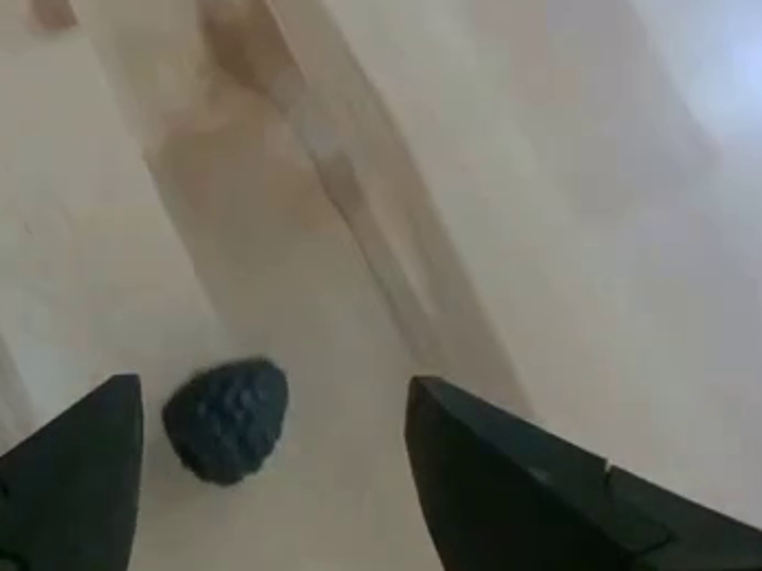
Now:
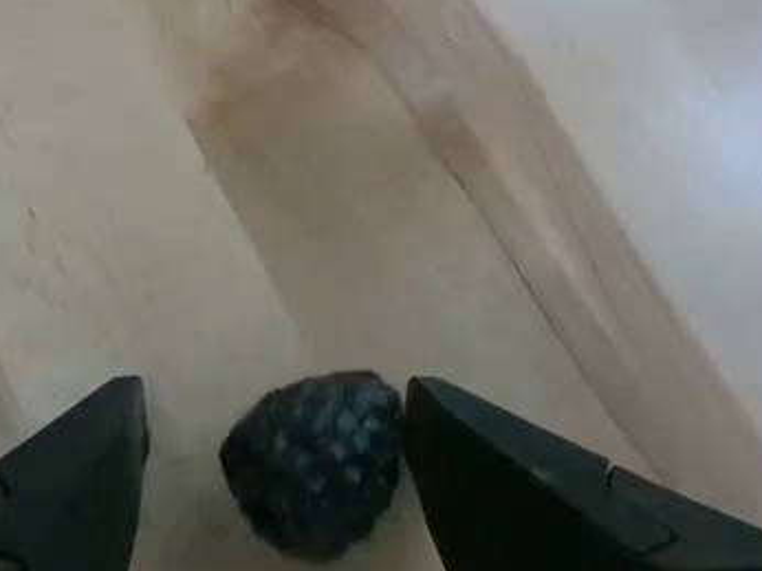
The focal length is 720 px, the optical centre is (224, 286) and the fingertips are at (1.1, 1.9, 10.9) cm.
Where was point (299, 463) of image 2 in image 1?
[214, 424]
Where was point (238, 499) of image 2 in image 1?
[174, 445]
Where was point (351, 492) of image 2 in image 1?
[249, 443]
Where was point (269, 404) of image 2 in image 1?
[195, 384]
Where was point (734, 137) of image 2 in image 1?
[543, 195]
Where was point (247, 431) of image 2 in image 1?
[180, 401]
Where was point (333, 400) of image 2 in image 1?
[238, 381]
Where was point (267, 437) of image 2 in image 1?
[193, 406]
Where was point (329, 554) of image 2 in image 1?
[232, 482]
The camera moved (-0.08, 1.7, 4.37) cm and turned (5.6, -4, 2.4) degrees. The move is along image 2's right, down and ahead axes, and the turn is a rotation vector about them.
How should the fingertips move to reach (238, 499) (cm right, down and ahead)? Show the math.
Same point in image 1: (174, 445)
Lens distortion: small, but the shift is too small to rely on once the turn is undone
Estimated depth: about 10.2 cm
Right of the camera = (x - centre x) * depth / focal length = (238 - 224) * 10.2 / 720 = 0.2 cm
Down from the camera = (y - centre y) * depth / focal length = (499 - 286) * 10.2 / 720 = 3.0 cm
Offset = (right, down, depth) - fingertips = (0.2, 3.0, 10.2) - (1.1, 1.9, 10.9) = (-0.9, 1.1, -0.7) cm
Would closing now pinch that exact spot? yes
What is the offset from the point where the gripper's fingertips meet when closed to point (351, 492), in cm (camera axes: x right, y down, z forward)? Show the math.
Same point in image 1: (249, 443)
Lens distortion: small
Without the rotation = (249, 443) rotated by (-5.6, 4, -2.4) degrees = (309, 517)
Disparity in x = 309 - 351 = -42 px
Pixels from centre = 309 - 224 = 85 px
Depth = (focal length * move right - pixels from centre * move ahead) / disparity = (720 * (-0.08) - 85 * 4.37) / (-42) = (-57.6 - 371.45) / (-42) = -429.05 / (-42) = 10.2 cm
Right of the camera = (x - centre x) * depth / focal length = (351 - 224) * 10.2 / 720 = 1.8 cm
Down from the camera = (y - centre y) * depth / focal length = (492 - 286) * 10.2 / 720 = 2.9 cm
Offset = (right, down, depth) - fingertips = (1.8, 2.9, 10.2) - (1.1, 1.9, 10.9) = (0.7, 1.0, -0.7) cm
Would closing now pinch that exact spot? yes
